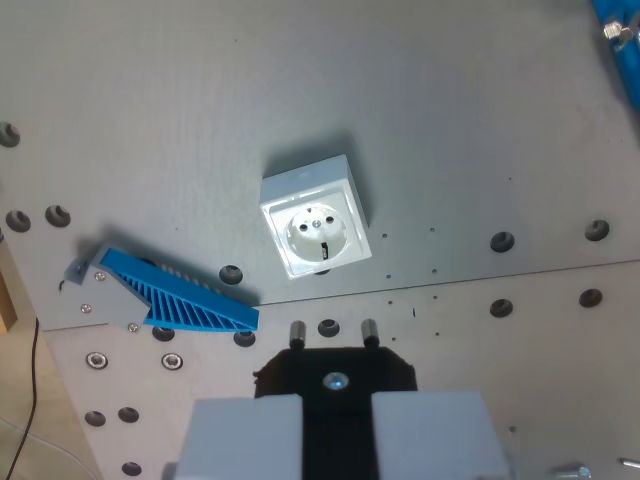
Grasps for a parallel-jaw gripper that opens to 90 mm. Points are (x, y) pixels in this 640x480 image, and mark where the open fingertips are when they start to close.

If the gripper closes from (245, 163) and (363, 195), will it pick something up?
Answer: No

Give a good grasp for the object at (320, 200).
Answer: [[262, 228], [373, 198]]

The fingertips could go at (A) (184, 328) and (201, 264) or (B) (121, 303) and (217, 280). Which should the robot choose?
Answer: A

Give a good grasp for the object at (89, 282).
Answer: [[141, 332], [166, 241]]

